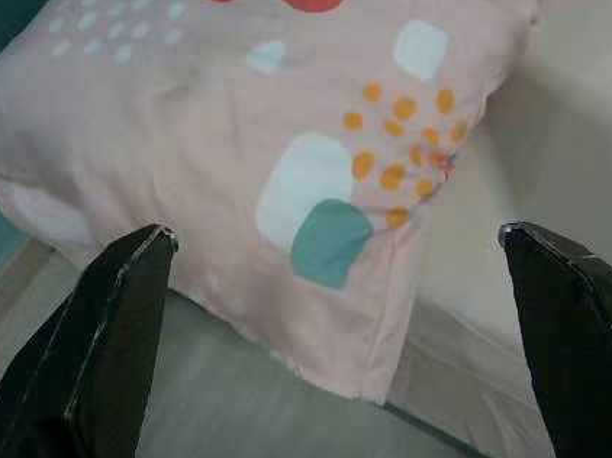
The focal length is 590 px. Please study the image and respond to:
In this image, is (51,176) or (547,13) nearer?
(51,176)

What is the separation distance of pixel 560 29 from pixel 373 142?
24.4 cm

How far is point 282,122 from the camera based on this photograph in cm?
34.3

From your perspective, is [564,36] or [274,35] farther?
[564,36]

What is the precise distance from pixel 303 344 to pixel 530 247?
257mm

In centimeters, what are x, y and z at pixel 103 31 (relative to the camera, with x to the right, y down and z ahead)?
(-14.0, -13.7, 39.3)

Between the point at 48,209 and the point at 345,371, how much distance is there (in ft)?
0.825

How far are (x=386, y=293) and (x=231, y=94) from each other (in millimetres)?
151

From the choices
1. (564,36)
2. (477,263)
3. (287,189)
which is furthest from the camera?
(564,36)

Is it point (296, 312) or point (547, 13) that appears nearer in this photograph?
point (296, 312)

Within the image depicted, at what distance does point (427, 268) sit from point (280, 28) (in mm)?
187

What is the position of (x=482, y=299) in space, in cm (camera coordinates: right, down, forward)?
(11.7, 4.6, 39.6)

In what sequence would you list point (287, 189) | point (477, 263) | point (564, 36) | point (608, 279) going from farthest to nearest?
point (564, 36), point (477, 263), point (287, 189), point (608, 279)

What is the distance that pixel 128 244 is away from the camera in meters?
0.101

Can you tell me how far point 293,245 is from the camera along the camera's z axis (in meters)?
0.338

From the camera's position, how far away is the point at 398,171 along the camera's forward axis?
35.1 cm

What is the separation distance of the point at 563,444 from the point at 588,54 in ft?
1.489

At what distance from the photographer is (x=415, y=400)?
1.766ft

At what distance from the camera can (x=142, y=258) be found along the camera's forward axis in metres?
0.096

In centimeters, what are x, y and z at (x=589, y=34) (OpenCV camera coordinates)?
(23.4, -16.1, 47.3)

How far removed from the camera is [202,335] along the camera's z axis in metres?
0.840

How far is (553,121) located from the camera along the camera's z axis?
440 mm

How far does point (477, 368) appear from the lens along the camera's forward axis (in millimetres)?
415
